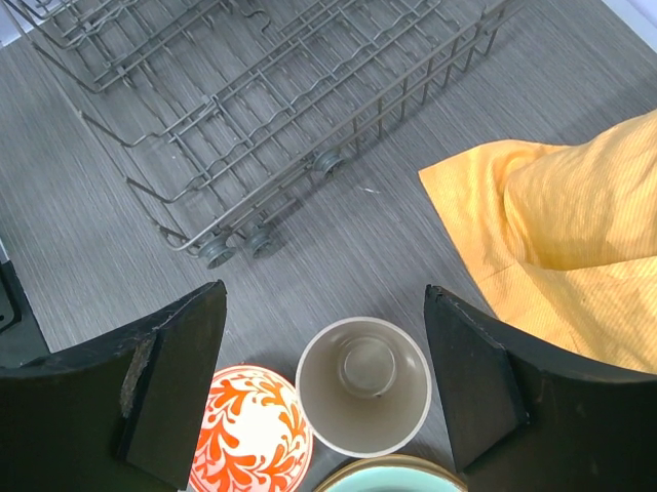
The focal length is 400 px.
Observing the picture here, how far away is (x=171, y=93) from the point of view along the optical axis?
46.3 centimetres

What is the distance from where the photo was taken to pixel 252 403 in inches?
14.57

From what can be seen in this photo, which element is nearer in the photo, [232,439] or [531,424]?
[531,424]

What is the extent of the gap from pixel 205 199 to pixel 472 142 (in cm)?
28.7

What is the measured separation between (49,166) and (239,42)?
264mm

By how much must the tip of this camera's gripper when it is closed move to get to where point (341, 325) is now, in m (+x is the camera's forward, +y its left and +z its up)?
(0.121, -0.010, -0.036)

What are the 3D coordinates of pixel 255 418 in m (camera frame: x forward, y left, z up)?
(0.368, 0.069, -0.160)

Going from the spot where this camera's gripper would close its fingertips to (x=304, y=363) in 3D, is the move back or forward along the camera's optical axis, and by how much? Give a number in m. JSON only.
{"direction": "forward", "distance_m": 0.116}

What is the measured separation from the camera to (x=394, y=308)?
389 millimetres

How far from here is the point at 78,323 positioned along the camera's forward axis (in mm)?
420

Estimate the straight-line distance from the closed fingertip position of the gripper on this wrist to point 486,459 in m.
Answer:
0.08

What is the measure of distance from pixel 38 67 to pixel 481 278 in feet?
1.89

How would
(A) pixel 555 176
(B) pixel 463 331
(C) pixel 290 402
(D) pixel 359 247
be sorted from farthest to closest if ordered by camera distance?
1. (D) pixel 359 247
2. (C) pixel 290 402
3. (A) pixel 555 176
4. (B) pixel 463 331

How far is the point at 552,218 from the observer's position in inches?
12.72

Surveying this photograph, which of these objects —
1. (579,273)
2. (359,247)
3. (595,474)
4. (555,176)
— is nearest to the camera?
(595,474)

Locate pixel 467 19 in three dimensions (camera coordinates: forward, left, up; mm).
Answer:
(442, -153, 251)

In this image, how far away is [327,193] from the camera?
0.42 m

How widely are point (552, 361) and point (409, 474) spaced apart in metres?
0.30

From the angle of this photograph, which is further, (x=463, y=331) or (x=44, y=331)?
(x=44, y=331)

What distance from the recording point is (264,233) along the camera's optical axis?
380mm

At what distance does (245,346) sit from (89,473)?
33.4 cm

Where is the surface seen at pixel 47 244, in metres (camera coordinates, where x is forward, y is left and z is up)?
(0.443, 0.314, 0.001)

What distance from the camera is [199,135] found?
449 mm

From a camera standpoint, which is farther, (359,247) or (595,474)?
(359,247)

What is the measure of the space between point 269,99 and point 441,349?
0.39 metres

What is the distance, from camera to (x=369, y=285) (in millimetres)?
396

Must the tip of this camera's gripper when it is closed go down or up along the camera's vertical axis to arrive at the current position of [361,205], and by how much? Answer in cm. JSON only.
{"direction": "up", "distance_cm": 5.9}
